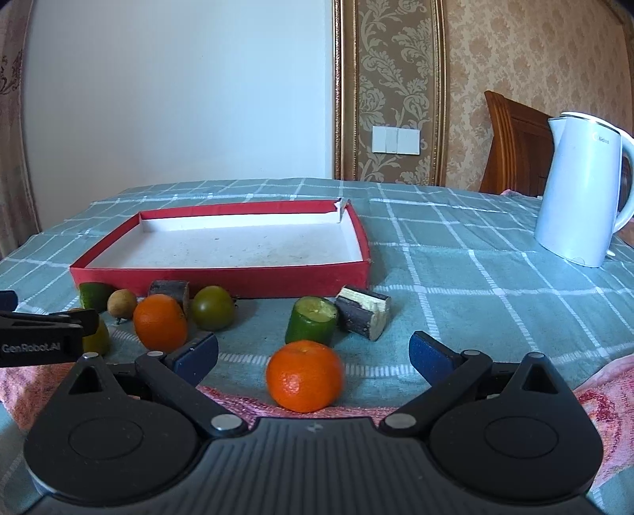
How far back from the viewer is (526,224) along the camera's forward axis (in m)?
0.467

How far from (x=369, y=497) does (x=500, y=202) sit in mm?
743

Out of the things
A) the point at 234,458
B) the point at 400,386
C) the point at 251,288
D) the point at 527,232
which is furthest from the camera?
the point at 527,232

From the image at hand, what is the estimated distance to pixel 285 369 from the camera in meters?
0.149

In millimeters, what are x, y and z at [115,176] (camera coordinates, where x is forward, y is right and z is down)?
(862, -718, -314)

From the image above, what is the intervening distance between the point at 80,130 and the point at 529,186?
1.770m

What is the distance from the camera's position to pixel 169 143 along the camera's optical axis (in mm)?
856

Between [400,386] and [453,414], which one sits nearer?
[453,414]

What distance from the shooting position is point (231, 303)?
22.1 centimetres

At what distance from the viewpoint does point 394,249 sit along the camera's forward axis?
0.355 metres

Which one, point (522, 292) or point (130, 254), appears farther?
point (130, 254)

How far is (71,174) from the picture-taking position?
0.806m

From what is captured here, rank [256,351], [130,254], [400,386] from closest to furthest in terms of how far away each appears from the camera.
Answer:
[400,386] → [256,351] → [130,254]

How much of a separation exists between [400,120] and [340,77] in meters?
0.244

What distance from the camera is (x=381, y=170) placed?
0.935 metres

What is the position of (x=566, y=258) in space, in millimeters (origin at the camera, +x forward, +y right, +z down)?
(331, 386, -7)

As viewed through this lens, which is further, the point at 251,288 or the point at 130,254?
the point at 130,254

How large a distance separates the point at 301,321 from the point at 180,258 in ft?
0.680

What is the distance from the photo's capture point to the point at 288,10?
2.329 feet

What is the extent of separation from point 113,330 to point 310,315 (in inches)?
6.82

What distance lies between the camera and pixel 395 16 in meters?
0.698

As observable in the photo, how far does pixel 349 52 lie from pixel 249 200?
603mm

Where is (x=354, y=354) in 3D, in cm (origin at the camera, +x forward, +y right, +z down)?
(20.0, 2.8, 6.4)
